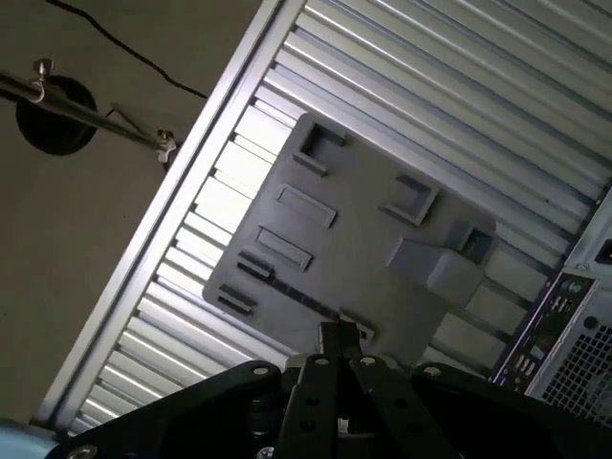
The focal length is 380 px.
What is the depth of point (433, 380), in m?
0.106
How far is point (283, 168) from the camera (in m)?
0.357
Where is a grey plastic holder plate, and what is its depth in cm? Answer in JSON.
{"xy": [313, 248], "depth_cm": 36.1}
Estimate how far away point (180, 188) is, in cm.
37.1
